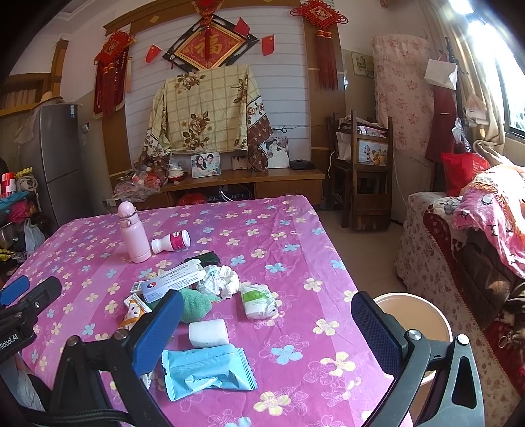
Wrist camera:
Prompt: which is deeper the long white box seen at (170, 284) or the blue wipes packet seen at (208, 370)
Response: The long white box

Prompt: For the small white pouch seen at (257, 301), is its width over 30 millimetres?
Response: Yes

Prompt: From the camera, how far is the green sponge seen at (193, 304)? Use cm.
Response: 29.4 centimetres

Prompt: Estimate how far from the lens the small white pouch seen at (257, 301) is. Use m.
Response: 0.333 metres

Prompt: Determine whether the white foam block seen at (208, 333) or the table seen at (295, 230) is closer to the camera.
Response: The white foam block

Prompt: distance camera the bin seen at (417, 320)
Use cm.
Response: 39.6 centimetres

